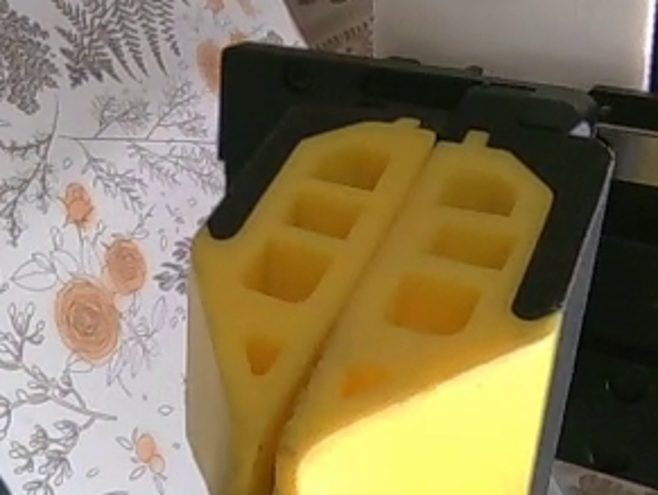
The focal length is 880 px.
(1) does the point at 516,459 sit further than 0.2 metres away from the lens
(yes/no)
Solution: No
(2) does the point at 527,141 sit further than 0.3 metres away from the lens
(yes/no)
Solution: No
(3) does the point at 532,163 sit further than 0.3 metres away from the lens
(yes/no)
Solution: No
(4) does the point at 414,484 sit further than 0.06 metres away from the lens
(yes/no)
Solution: Yes
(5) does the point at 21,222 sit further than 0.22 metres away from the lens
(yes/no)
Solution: Yes
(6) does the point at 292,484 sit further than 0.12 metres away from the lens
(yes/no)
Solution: No
